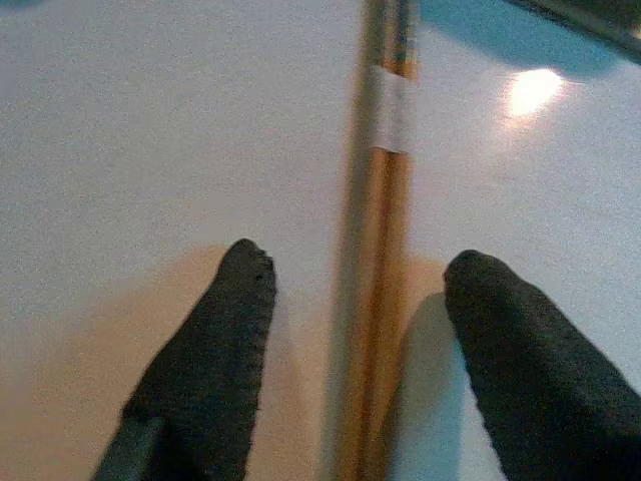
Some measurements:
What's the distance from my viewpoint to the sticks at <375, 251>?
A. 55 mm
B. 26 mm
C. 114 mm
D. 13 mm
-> C. 114 mm
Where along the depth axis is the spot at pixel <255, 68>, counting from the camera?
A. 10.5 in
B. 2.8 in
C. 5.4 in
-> C. 5.4 in
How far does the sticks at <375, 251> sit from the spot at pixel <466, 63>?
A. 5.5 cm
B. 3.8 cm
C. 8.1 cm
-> C. 8.1 cm
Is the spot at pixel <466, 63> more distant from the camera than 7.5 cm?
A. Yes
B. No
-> A. Yes
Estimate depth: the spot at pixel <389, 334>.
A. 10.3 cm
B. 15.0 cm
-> A. 10.3 cm
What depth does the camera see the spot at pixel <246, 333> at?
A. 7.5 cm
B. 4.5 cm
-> A. 7.5 cm
